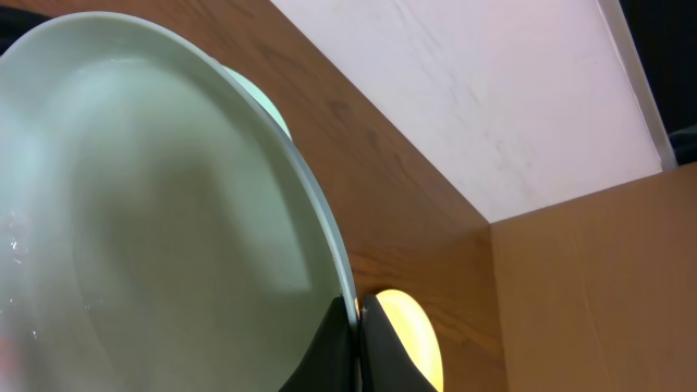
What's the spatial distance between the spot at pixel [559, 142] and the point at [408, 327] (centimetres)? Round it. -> approximately 47 centimetres
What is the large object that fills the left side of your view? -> A pale green, smooth, round dish
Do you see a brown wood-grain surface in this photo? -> Yes, there is.
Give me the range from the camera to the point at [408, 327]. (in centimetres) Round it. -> approximately 50 centimetres
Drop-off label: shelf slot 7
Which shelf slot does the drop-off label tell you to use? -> The label says to use shelf slot 7.
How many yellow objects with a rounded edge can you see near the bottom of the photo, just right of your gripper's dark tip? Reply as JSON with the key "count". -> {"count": 1}
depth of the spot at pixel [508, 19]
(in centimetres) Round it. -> approximately 52 centimetres
